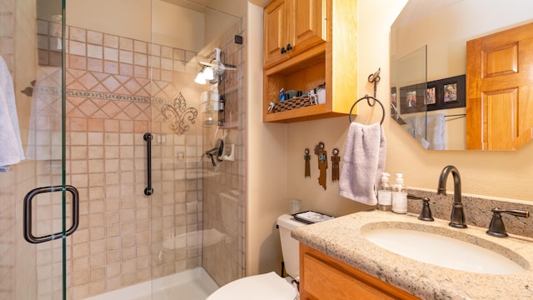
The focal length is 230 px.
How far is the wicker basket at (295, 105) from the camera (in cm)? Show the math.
Opposite edges: (268, 108), (316, 99)
True size ≈ 30.1 cm
Apparent size = sqrt((316 - 268)^2 + (108 - 99)^2) = 49 px
Distance from the camera = focal length * true size / apparent size = 230 * 30.1 / 49 = 141.3 cm
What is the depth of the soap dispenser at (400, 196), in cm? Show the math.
Opposite edges: (400, 173), (399, 214)
True size ≈ 18.2 cm
Apparent size = sqrt((400 - 399)^2 + (214 - 173)^2) = 41 px
Distance from the camera = focal length * true size / apparent size = 230 * 18.2 / 41 = 102.1 cm
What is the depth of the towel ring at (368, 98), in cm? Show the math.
Opposite edges: (348, 112), (385, 112)
True size ≈ 19.6 cm
Apparent size = 385 - 348 = 37 px
Distance from the camera = focal length * true size / apparent size = 230 * 19.6 / 37 = 121.8 cm
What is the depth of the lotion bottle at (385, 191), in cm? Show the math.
Opposite edges: (384, 172), (384, 210)
True size ≈ 17.9 cm
Apparent size = 210 - 172 = 38 px
Distance from the camera = focal length * true size / apparent size = 230 * 17.9 / 38 = 108.3 cm
